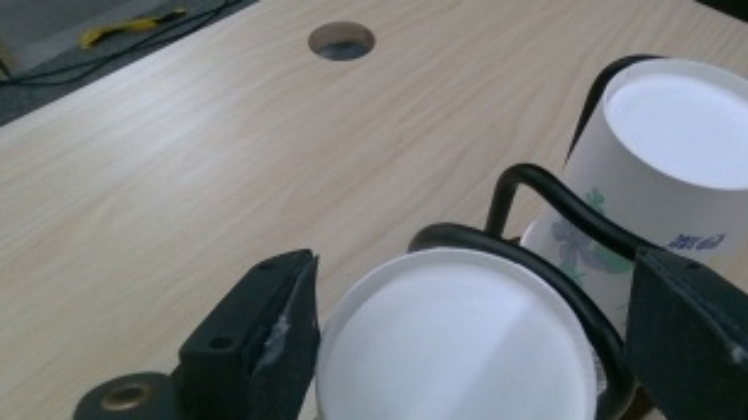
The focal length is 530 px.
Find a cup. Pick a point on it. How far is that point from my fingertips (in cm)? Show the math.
Where the fingertips would meet: at (468, 286), depth ≈ 11.4 cm
Cup: at (455, 389), depth ≈ 8.5 cm
Ahead = object depth - fingertip depth = 8.5 - 11.4 = -2.9 cm
Right of the fingertips ≈ -0.4 cm
Down from the fingertips ≈ 1.5 cm
Straight-line distance = sqrt(ahead^2 + right^2 + down^2) = sqrt((-2.9)^2 + (-0.4)^2 + 1.5^2) = 3.3 cm
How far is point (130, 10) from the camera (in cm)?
152.7
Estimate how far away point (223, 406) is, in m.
0.069
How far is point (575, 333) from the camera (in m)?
0.091
